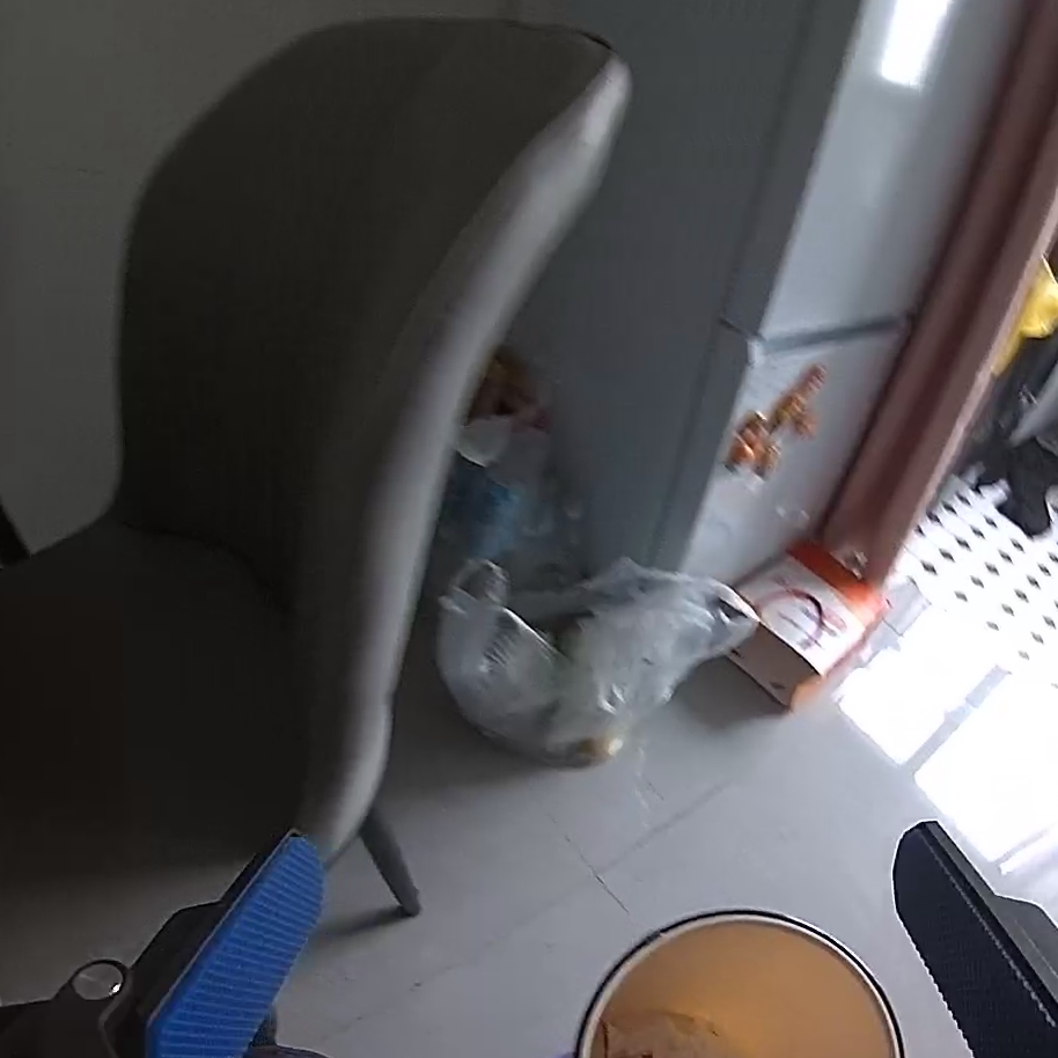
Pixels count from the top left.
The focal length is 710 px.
(1) For the cardboard box at pixel (820, 614), is its width over 50 cm? Write 1 for yes and 0 for no.
Solution: 0
(2) Hey, which is nearer the camera, the round cream trash bin or the cardboard box at pixel (820, 614)?
Solution: the round cream trash bin
